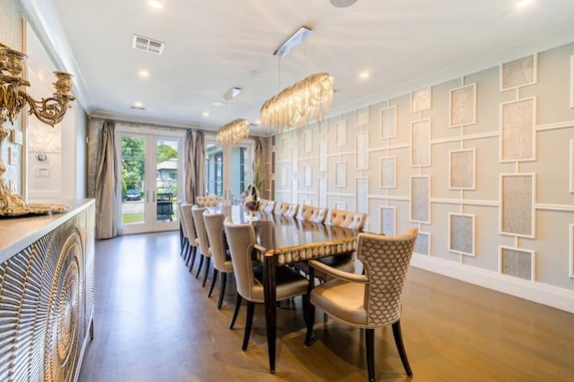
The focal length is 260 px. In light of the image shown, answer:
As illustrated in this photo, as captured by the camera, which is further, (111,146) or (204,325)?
(111,146)

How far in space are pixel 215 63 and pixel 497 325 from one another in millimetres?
4286

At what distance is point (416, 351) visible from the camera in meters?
2.06

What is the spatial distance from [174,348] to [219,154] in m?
5.96

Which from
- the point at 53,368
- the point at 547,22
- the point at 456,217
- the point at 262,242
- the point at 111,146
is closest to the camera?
the point at 53,368

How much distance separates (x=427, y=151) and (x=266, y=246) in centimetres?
318

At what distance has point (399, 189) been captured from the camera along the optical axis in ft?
14.3

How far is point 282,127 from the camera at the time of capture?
326cm

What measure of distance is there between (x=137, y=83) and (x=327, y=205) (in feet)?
14.0

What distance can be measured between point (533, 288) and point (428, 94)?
111 inches

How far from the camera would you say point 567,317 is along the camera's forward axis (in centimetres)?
259

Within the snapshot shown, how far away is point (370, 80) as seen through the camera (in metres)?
4.03

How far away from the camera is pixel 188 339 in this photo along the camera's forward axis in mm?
2193

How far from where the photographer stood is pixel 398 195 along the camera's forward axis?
4361 millimetres

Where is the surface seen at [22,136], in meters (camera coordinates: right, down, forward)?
(-2.10, -0.43, 2.03)

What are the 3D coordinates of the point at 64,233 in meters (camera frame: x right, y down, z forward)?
(-1.05, 0.20, 1.22)

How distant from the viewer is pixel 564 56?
270 centimetres

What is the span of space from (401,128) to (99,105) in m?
5.95

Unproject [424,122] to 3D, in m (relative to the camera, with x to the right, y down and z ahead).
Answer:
(2.13, -1.06, 3.97)

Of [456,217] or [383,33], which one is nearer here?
[383,33]

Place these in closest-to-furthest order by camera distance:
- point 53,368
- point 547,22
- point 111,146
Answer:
1. point 53,368
2. point 547,22
3. point 111,146

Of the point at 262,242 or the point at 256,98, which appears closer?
the point at 262,242

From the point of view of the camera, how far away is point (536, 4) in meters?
2.29
